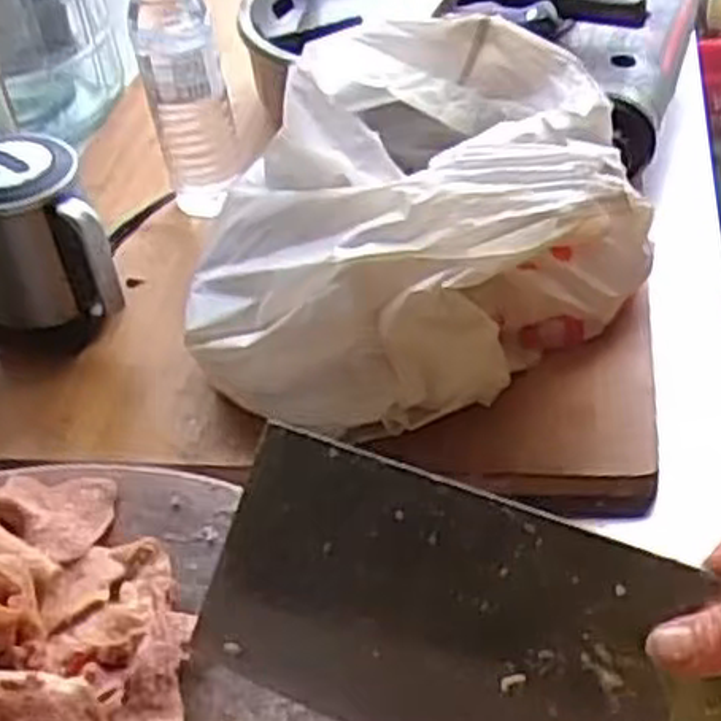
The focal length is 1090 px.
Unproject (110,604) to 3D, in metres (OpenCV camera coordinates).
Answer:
(-0.118, 0.116, 0.537)

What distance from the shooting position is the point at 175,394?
74.6 centimetres

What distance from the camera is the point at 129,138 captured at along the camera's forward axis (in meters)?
1.040

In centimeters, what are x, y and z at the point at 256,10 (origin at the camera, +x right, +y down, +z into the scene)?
(-8.9, -30.7, 96.1)

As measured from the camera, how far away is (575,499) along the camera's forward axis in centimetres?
66.2

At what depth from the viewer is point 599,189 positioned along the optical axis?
0.653 m

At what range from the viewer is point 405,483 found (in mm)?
423

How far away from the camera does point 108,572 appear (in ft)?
1.807

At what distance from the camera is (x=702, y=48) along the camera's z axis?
4.635ft

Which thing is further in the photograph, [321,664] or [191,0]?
[191,0]

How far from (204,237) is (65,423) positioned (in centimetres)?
23.3

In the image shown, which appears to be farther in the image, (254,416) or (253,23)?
(253,23)

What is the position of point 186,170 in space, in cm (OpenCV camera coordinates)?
(-13.6, -15.2, 88.2)

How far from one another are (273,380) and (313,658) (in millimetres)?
272

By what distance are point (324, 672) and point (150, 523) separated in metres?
0.189

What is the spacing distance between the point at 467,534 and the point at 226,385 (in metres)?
0.318

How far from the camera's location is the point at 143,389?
74.5 centimetres

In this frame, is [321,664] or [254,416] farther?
[254,416]

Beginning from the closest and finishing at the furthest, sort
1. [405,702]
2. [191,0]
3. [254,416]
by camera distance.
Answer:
[405,702], [254,416], [191,0]

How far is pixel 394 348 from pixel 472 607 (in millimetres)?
263

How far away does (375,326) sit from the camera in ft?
2.136

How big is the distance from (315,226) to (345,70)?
0.523 feet

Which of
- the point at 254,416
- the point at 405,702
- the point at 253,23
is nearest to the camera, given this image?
the point at 405,702
